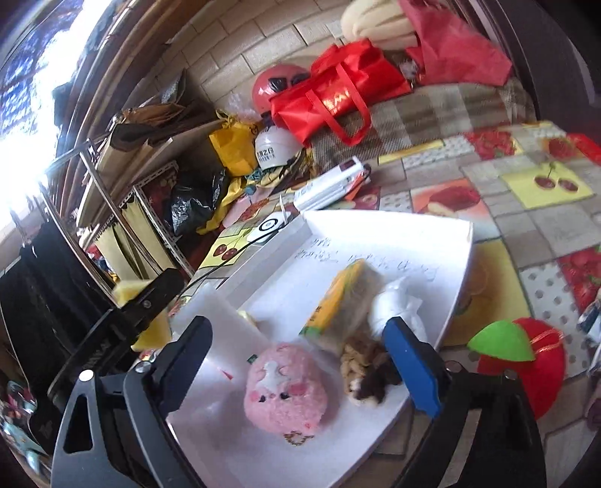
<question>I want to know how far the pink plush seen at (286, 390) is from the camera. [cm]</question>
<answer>Around 13.4 centimeters.</answer>
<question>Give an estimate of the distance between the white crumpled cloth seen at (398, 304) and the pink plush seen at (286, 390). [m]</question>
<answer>It comes to 0.099 meters.</answer>
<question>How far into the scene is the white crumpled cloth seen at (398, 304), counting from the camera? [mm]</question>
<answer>153 millimeters or so.</answer>
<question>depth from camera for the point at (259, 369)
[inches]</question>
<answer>The camera is 6.2 inches from the point at (259, 369).</answer>
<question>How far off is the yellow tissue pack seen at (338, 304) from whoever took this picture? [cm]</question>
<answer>18.2 centimeters or so.</answer>
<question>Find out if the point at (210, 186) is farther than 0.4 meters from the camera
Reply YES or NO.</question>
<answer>YES</answer>
